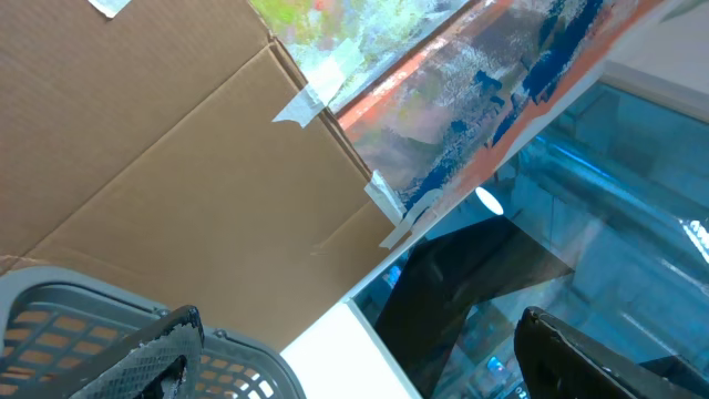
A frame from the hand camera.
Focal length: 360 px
In the pointing direction, the distance still to close between the jaws and the grey basket seen at (68, 314) is 20.1 cm.
The left-right offset of the grey basket seen at (68, 314) with respect to the end effector is 29.2 cm to the left.
